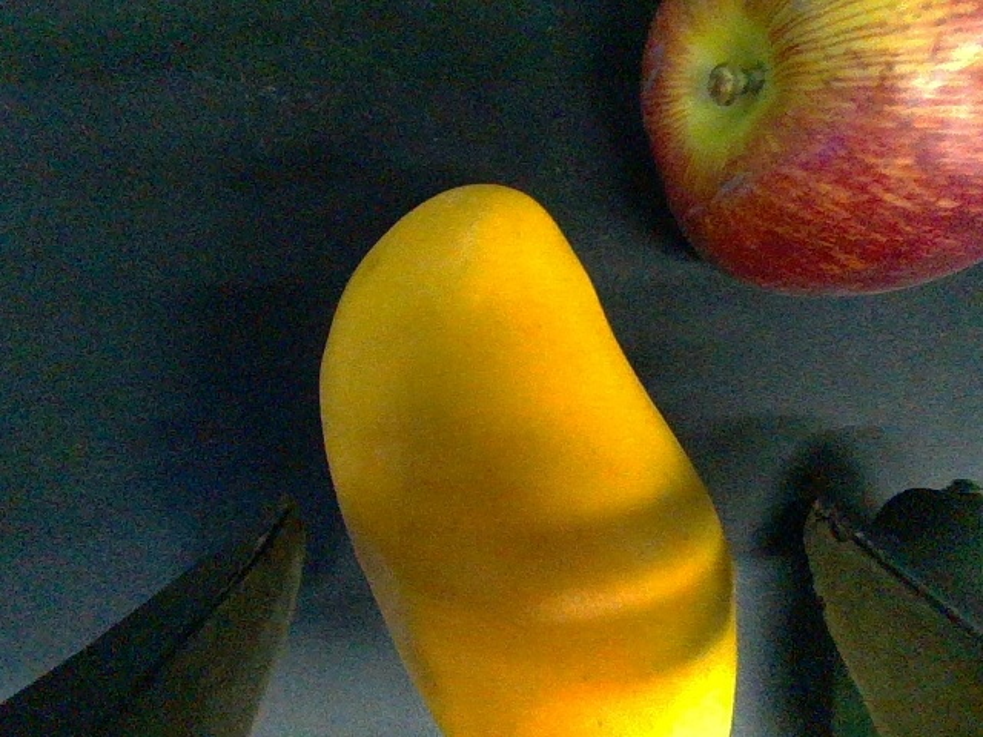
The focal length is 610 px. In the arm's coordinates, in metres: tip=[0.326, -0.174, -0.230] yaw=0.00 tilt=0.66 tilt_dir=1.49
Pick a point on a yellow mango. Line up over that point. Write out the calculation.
Yellow mango: pixel (522, 492)
Going straight down, the gripper lands at: (540, 513)
Offset right in the image ≈ -0.004 m
Offset up in the image ≈ 0.004 m
Image right, in the arm's axes = (cos(yaw), sin(yaw)) = (cos(0.00), sin(0.00)) = (1.000, 0.000)
Image up, in the arm's axes = (-sin(yaw), cos(yaw)) = (0.000, 1.000)
Move = offset right · image right + offset up · image up = -0.004 · (1.000, 0.000) + 0.004 · (0.000, 1.000) = (-0.004, 0.004) m
Goal = tip + move = (0.326, -0.174) + (-0.004, 0.004) = (0.322, -0.170) m
Length of the move = √((-0.004)² + 0.004²) = 0.006 m
Already lined up (within 0.02 m)? 0.006 < 0.02, so yes
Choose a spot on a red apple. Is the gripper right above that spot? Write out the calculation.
Red apple: pixel (830, 138)
Going straight down, the gripper lands at: (540, 513)
Offset right in the image ≈ 0.037 m
Offset up in the image ≈ 0.053 m
Image right, in the arm's axes = (cos(yaw), sin(yaw)) = (cos(0.00), sin(0.00)) = (1.000, 0.000)
Image up, in the arm's axes = (-sin(yaw), cos(yaw)) = (0.000, 1.000)
Move = offset right · image right + offset up · image up = 0.037 · (1.000, 0.000) + 0.053 · (0.000, 1.000) = (0.037, 0.053) m
Goal = tip + move = (0.326, -0.174) + (0.037, 0.053) = (0.363, -0.121) m
Length of the move = √(0.037² + 0.053²) = 0.065 m
Lined up (within 0.02 m)? 0.065 ≥ 0.02, so no
